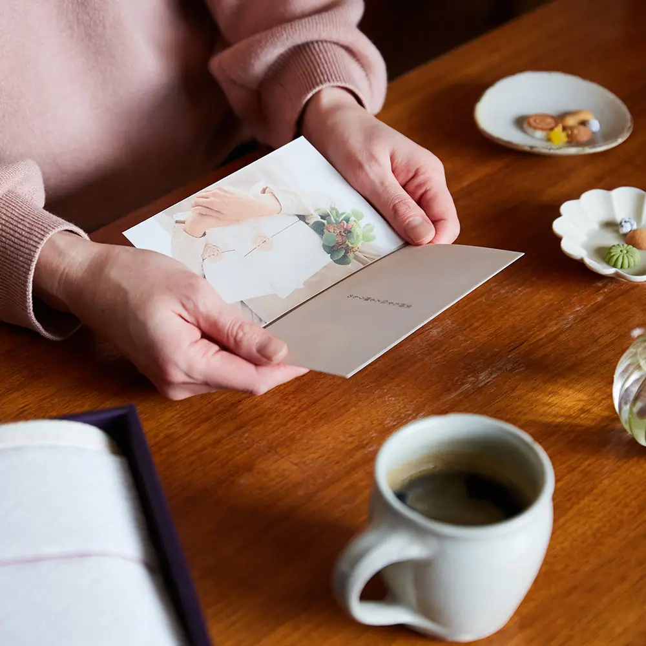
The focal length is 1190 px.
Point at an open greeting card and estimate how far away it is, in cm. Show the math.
Position in the image: (314, 260)
Endpoints: (150, 218), (460, 298)
Span in the image = sqrt((460 - 150)^2 + (298 - 218)^2) = 320 px
Physical span ≈ 18.6 cm
Depth = focal length * physical span / span in the image = 1190 * 18.6 / 320 = 69.2 cm
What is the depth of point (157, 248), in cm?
68.4
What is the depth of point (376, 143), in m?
0.74
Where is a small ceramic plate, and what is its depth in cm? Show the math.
Position in the image: (554, 101)
Endpoints: (475, 106), (632, 118)
Span in the image = sqrt((632 - 475)^2 + (118 - 106)^2) = 157 px
Physical span ≈ 11.2 cm
Depth = focal length * physical span / span in the image = 1190 * 11.2 / 157 = 84.9 cm
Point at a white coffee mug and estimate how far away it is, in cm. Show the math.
Position in the image: (444, 552)
Endpoints: (395, 623), (515, 427)
Span in the image = sqrt((515 - 395)^2 + (623 - 427)^2) = 230 px
Physical span ≈ 10.0 cm
Depth = focal length * physical span / span in the image = 1190 * 10.0 / 230 = 51.7 cm
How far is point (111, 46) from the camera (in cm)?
82.5
